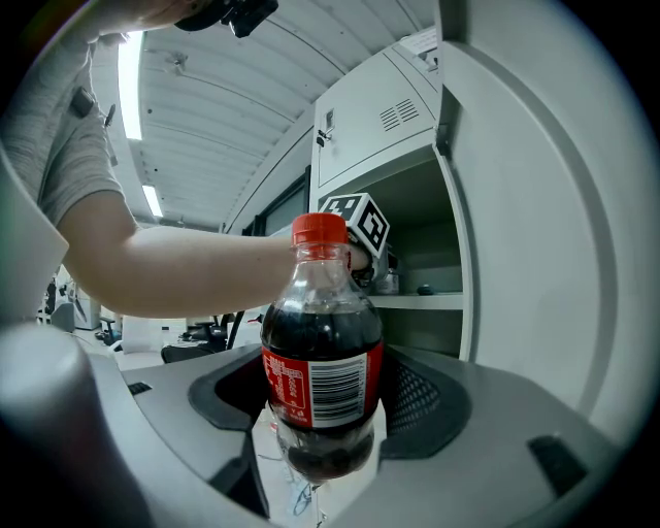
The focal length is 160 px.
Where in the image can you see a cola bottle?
[321,331]

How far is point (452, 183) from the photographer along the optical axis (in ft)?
0.479

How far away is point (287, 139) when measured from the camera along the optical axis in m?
1.451

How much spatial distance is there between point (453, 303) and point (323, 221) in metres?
0.215

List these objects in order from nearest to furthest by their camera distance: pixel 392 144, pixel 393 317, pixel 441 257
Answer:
pixel 392 144
pixel 441 257
pixel 393 317

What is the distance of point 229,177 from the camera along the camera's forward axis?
6.359 feet

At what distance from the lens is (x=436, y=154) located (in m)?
0.161

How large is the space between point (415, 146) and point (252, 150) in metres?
2.140

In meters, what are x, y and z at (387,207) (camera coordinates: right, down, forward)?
(0.157, -0.150, 0.391)

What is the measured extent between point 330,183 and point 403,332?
554 millimetres

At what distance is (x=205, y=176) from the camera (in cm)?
177.8

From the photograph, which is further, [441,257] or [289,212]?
[289,212]

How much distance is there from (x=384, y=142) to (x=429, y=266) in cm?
44.5

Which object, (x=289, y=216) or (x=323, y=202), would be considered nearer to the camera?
(x=323, y=202)

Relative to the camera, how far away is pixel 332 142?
0.320m

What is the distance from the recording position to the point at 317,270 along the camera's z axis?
7.7 cm

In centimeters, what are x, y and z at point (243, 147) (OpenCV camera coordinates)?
(-103.3, -141.0, 150.1)

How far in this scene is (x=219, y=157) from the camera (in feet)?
5.011
